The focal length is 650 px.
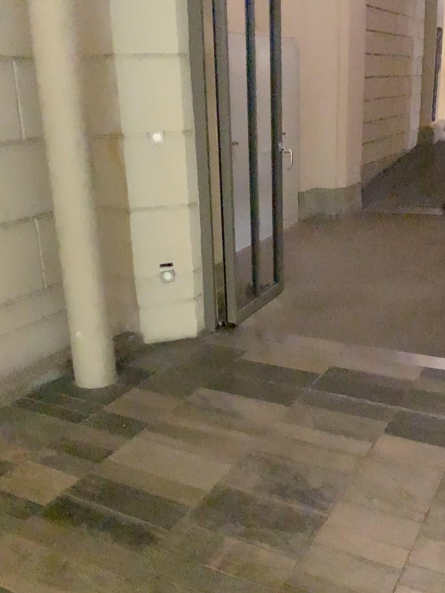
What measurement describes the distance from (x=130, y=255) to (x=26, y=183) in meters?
0.70

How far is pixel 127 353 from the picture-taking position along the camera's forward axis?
3.81m

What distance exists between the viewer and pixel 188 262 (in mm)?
3902

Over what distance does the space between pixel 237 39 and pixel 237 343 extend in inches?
72.1

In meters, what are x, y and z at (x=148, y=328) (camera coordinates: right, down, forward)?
(-0.44, 0.19, 3.88)

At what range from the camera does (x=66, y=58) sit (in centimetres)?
297

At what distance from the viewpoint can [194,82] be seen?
3.61 meters

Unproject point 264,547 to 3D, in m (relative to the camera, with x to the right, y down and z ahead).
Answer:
(0.14, 0.83, 2.13)

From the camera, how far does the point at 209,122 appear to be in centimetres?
377

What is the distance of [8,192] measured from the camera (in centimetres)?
334

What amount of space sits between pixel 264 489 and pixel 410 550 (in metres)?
0.59

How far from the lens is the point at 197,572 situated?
2.03 meters

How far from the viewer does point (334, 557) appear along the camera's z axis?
207 cm

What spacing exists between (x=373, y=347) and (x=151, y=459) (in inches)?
62.5

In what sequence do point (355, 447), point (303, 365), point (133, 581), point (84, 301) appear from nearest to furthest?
point (133, 581) < point (355, 447) < point (84, 301) < point (303, 365)

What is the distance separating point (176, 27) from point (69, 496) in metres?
2.41

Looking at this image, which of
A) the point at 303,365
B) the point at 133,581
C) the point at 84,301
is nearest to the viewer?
the point at 133,581

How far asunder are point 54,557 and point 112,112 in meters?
2.33

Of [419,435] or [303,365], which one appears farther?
[303,365]

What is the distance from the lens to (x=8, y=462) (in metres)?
2.69

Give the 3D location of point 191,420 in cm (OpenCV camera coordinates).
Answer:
(-14, 57, 299)

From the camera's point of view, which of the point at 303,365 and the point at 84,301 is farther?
the point at 303,365

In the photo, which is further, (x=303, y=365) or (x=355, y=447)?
(x=303, y=365)
